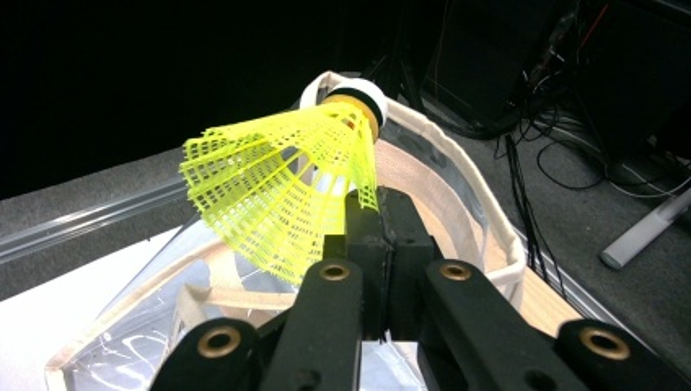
**Estimate the distance from the camera to the point at (126, 323).**
0.265 m.

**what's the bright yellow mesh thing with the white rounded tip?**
It's a badminton shuttlecock.

**From where this photo was taken, how far away is the point at (98, 98)?**
0.926 m.

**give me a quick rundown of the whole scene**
A black gripper is holding a yellow shuttlecock above a clear bag with cream fabric trim. The bag is on a light surface, with grey carpet behind it. Black cables and a dark backdrop are visible in the background.

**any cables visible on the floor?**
Yes, on the right side.

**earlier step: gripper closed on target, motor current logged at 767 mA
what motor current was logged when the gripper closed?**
The logged motor current was 767 mA.

**Estimate how far from the lens the shuttlecock seen at (284, 184) is.**
0.153 m.

